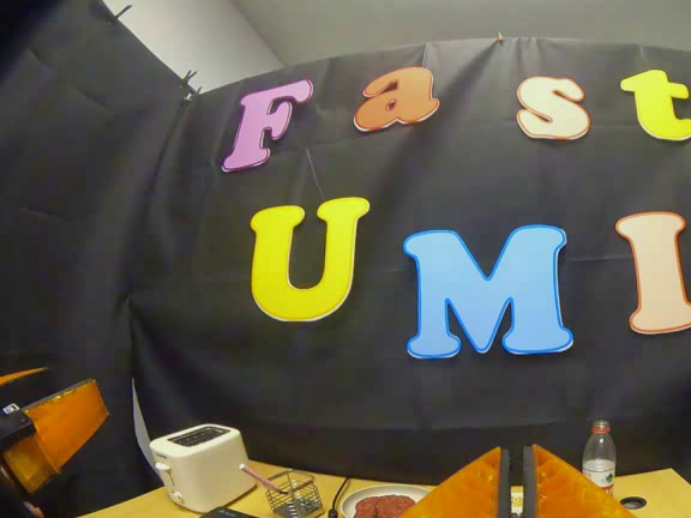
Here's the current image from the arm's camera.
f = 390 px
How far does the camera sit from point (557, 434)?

627 mm

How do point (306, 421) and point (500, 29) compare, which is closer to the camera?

point (306, 421)

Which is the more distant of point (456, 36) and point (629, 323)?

point (456, 36)

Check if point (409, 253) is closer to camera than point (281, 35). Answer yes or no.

yes

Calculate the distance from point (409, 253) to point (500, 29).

2353 mm

